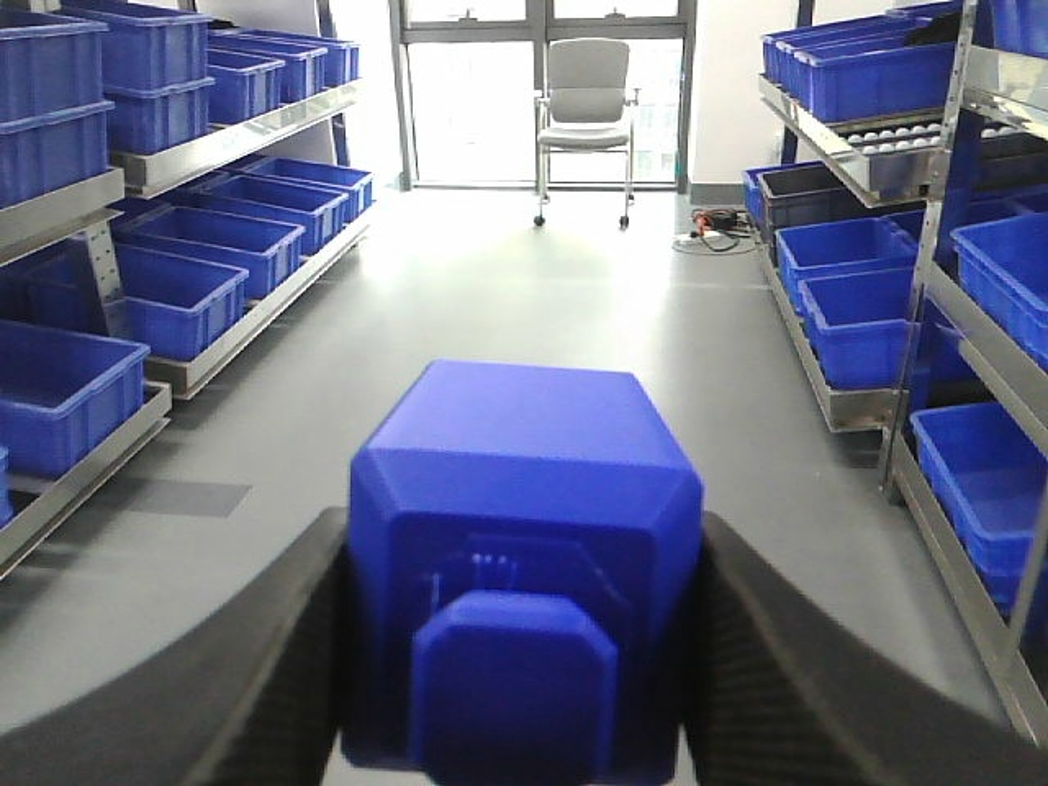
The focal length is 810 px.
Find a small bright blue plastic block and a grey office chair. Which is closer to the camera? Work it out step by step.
Small bright blue plastic block: pixel (516, 467), depth ≈ 9.9 cm
Grey office chair: pixel (585, 99), depth ≈ 429.5 cm
Compare the depths: 9.9 < 429.5
Answer: small bright blue plastic block
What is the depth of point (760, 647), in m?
0.081
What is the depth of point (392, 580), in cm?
9.4
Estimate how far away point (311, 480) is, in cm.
203.9
